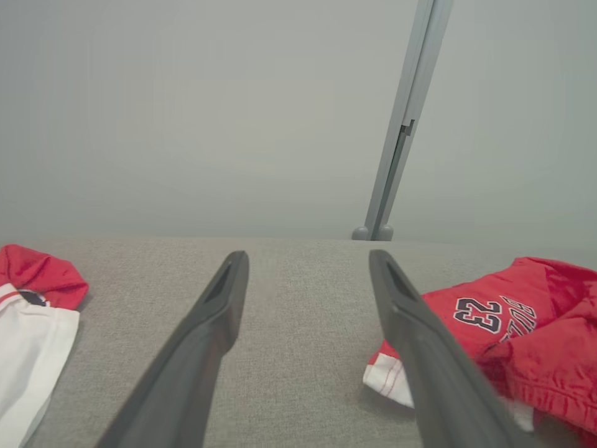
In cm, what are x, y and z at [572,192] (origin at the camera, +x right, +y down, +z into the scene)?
(76.2, -8.9, 79.3)

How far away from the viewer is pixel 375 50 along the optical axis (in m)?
0.579

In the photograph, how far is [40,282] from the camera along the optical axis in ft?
0.870

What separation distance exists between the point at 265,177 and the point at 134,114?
0.873ft

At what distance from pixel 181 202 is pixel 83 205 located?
19.1cm

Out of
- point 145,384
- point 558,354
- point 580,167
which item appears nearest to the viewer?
point 145,384

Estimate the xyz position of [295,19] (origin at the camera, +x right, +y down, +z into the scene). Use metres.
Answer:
(-0.004, -0.355, 0.541)

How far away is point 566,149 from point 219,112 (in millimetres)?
841

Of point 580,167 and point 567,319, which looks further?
point 580,167

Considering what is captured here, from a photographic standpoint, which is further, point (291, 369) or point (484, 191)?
point (484, 191)

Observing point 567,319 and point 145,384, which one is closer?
point 145,384

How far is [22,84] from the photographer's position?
1.736 feet

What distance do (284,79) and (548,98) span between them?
1.980 ft

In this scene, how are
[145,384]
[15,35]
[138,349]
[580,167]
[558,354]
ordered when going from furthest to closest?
1. [580,167]
2. [15,35]
3. [138,349]
4. [558,354]
5. [145,384]

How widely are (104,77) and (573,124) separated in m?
1.018

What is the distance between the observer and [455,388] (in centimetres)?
5.8

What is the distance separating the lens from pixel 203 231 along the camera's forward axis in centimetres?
70.8

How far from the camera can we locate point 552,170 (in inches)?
29.70

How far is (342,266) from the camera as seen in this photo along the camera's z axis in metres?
0.379

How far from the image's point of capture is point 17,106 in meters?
0.544

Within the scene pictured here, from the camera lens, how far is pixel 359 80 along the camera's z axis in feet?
1.972

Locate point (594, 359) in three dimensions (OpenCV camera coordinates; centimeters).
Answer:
(19.8, 9.1, 18.2)

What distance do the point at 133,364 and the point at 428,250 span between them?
0.389m
